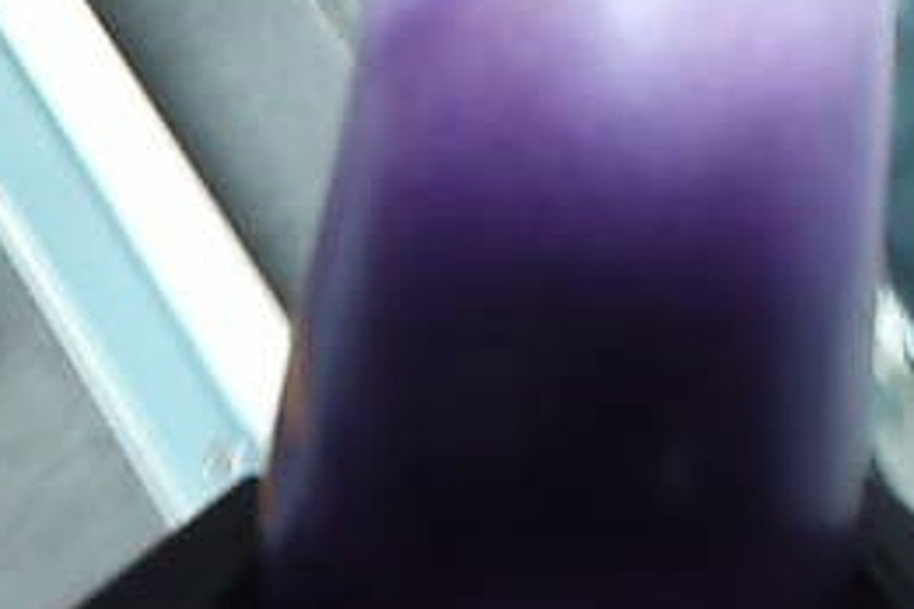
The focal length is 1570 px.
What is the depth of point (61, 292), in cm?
36.9
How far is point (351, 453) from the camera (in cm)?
8.9
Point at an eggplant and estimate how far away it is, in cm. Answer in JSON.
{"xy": [583, 260], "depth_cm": 8.6}
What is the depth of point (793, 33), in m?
0.090
